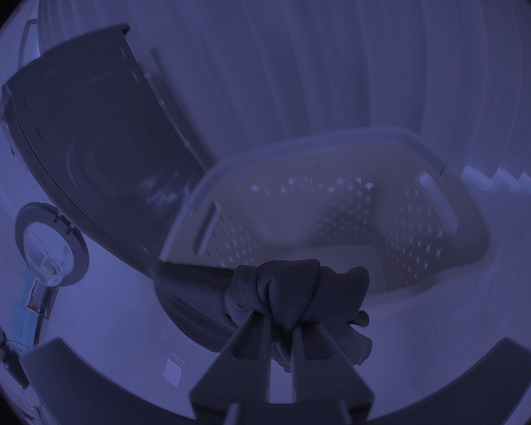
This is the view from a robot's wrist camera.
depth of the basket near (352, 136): 23.8 cm
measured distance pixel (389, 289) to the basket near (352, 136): 36.7 cm
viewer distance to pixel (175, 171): 46.5 cm
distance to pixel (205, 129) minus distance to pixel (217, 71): 19.8 cm
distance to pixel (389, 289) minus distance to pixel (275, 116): -24.2 cm
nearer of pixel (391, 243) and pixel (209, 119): pixel (391, 243)
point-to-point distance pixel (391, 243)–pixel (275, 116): 56.4 cm
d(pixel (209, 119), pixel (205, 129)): 4.0 cm
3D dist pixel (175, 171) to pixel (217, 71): 34.0 cm
